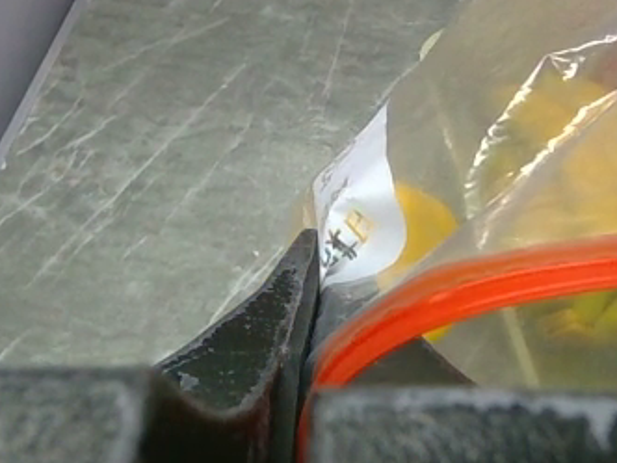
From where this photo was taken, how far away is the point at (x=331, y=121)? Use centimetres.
It's about 46.8 centimeters away.

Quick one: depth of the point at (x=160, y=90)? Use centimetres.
Around 49.1 centimeters.

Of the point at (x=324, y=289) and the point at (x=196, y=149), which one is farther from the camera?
The point at (x=196, y=149), I'd say.

